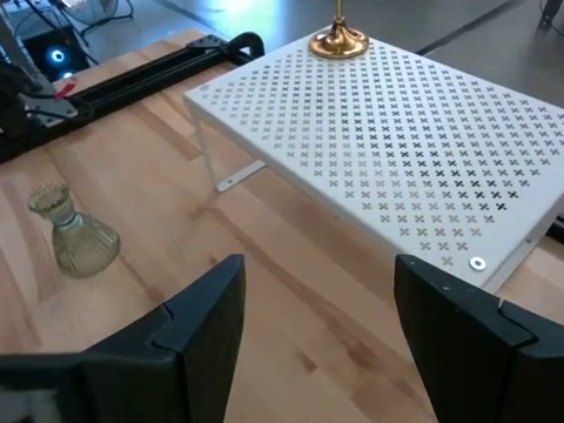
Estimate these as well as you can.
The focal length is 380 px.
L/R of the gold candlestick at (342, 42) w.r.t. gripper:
right
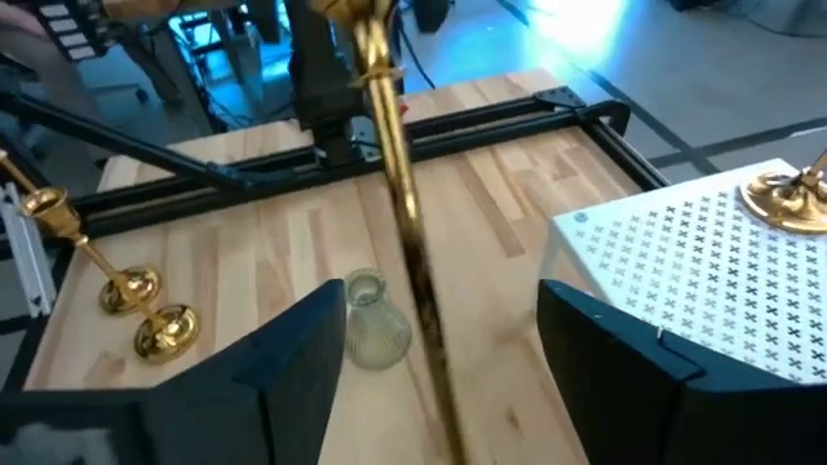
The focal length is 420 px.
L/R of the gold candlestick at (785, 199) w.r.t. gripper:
right
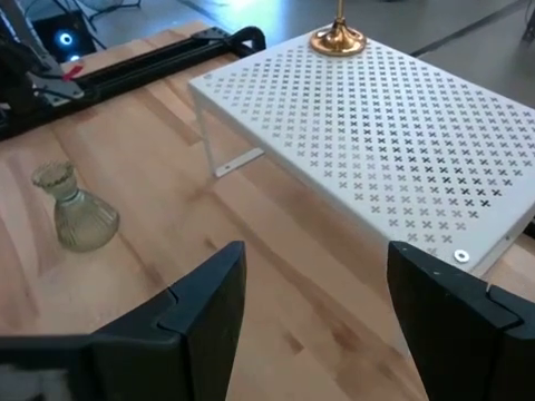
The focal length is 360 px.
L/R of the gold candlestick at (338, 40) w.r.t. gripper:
right
